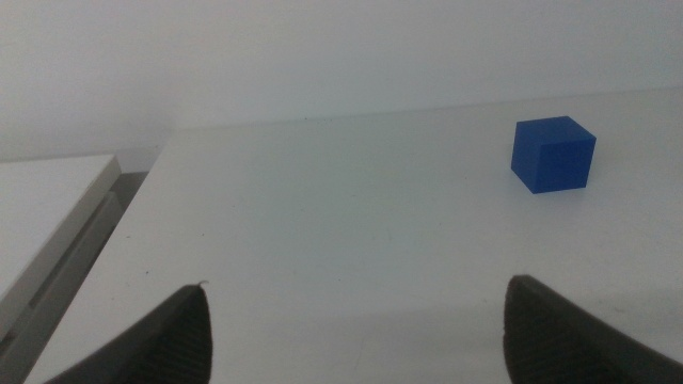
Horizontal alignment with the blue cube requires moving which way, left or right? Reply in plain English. Measured against the claw, the blue cube lies right.
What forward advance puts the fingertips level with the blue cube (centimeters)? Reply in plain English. The axial distance from the jaws to the blue cube is 29.4 cm.
